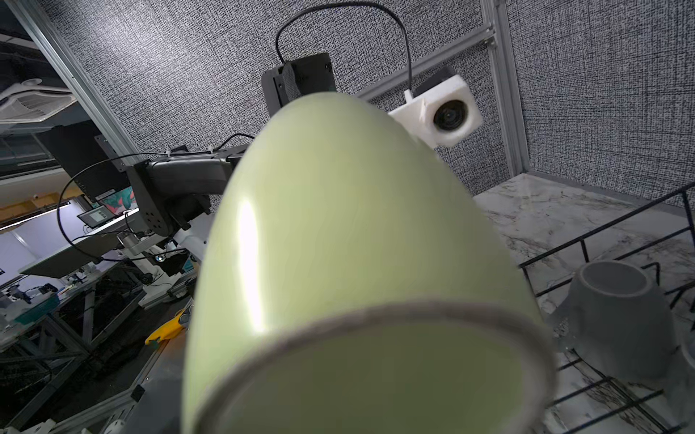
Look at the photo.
Determine whether the upturned grey mug at pixel [619, 322] is positioned to the right of the gripper in the frame. Format: JSON
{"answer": true}
If the hand keeps moving straight where it points, how far until the fingertips are level with the upturned grey mug at pixel [619, 322] in centimeters? Format: JSON
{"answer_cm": 11.5}
